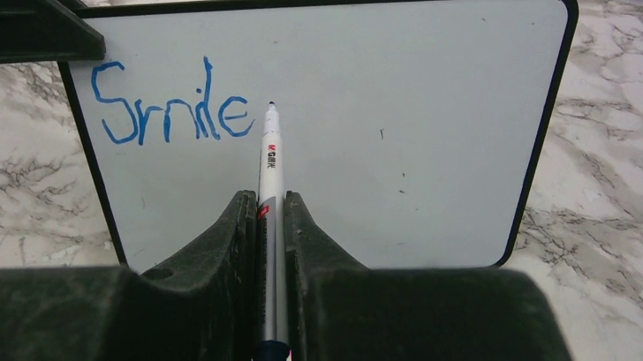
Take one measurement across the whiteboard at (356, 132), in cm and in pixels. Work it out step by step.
Physical span ~ 29.8 cm
Endpoints: (84, 144), (547, 124)
Span in pixels = sqrt((547 - 84)**2 + (144 - 124)**2) = 463 px
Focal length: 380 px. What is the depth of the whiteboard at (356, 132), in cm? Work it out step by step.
Depth = focal length * physical span / span in pixels = 380 * 29.8 / 463 = 24.5 cm
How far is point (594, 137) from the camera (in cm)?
39.8
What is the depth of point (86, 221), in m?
0.348
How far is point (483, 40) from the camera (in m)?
0.223
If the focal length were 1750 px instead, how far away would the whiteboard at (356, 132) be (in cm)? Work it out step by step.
Depth = focal length * physical span / span in pixels = 1750 * 29.8 / 463 = 112.6 cm
